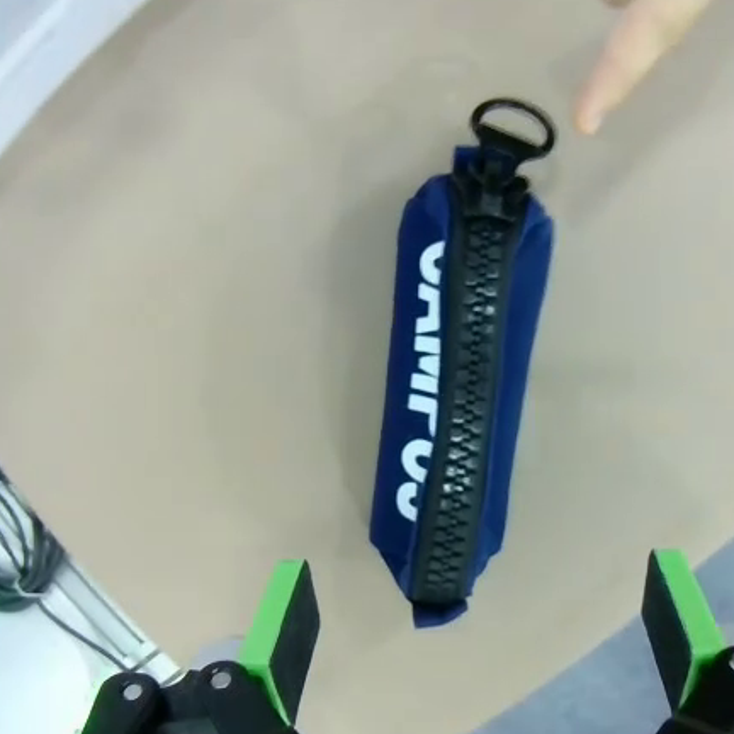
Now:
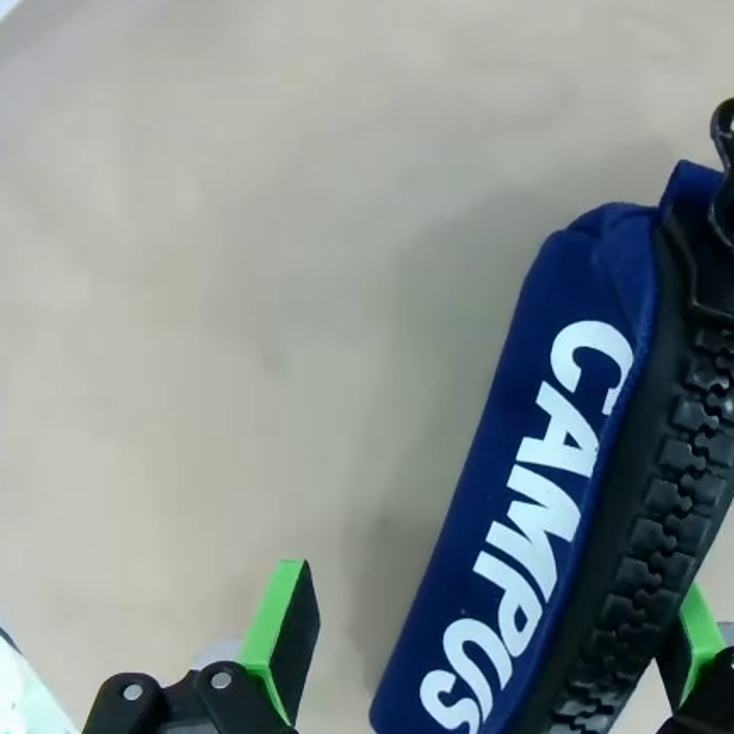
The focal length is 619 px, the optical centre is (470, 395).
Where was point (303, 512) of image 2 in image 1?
[296, 407]
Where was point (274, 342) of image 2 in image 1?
[258, 305]
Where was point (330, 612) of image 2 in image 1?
[326, 473]
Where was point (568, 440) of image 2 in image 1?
[439, 313]
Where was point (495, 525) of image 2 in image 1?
[412, 378]
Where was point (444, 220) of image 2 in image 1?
[343, 209]
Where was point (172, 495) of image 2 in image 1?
[208, 421]
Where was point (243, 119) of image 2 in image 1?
[210, 175]
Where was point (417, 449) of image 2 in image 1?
[357, 348]
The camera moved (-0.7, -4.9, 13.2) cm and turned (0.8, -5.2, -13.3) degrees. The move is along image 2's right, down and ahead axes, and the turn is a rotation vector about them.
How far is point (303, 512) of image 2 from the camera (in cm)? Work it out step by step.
Same point in image 1: (296, 407)
Lens distortion: small
Corrected for the turn = (296, 407) rotated by (-0.8, 5.2, 13.3) degrees = (356, 382)
Shift in y = 382 - 512 = -130 px
Pixels from centre = 382 - 395 = -13 px
Depth = (focal length × move down - pixels from centre × move ahead) / shift = (619 × (-4.9) - (-13) × 13.2) / (-130) = (-3033.1 - (-171.6)) / (-130) = -2861.5 / (-130) = 22.0 cm
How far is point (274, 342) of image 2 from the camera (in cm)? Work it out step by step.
Same point in image 1: (258, 305)
Lens distortion: too large to triangulate
Estimated depth ≈ 20.3 cm
